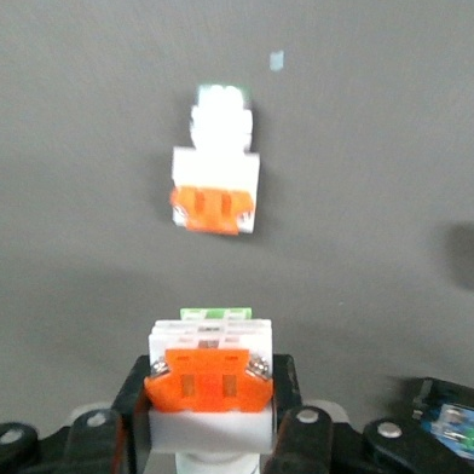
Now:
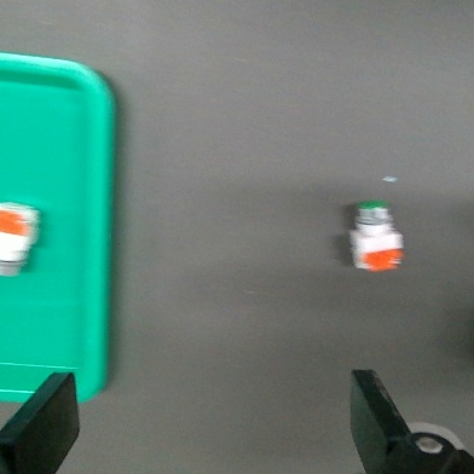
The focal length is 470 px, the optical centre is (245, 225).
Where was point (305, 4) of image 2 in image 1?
out of view
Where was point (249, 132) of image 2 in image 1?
out of view
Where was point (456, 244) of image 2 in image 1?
[390, 234]
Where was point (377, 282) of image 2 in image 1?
[219, 271]
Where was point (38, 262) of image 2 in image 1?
out of view
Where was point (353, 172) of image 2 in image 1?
[206, 25]
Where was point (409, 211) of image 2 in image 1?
[305, 136]
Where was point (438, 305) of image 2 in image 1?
[333, 352]
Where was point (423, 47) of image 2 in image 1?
out of view
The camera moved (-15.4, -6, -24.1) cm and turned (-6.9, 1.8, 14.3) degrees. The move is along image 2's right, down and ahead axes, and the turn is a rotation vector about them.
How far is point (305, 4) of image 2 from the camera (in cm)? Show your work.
Match in image 1: out of view, so can't triangulate
Depth ≈ 40.2 cm
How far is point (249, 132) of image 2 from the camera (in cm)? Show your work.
Match in image 1: out of view, so can't triangulate
Depth ≈ 43.1 cm
